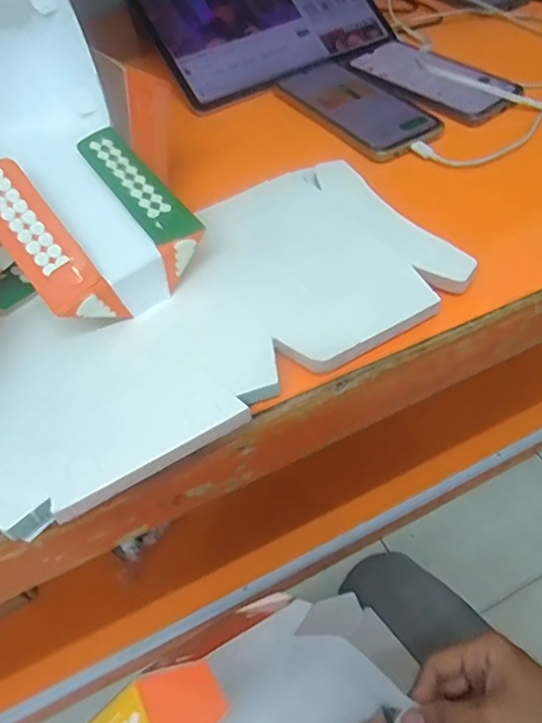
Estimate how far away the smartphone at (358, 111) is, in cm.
54.0
